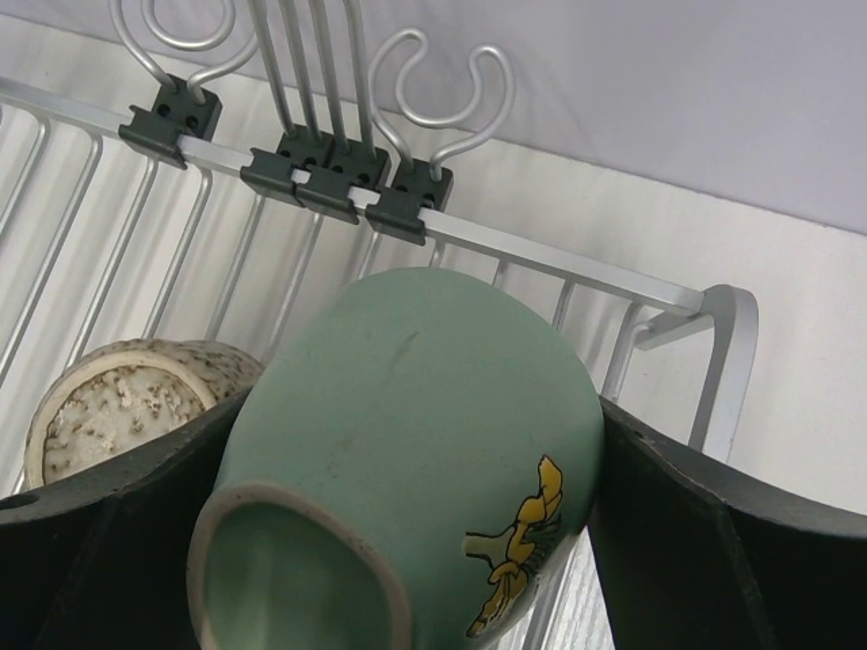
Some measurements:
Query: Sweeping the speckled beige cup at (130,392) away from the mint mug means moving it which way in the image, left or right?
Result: left
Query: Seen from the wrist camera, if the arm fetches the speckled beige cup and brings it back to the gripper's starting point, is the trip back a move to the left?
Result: no
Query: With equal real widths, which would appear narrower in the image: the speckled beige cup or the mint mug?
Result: the speckled beige cup
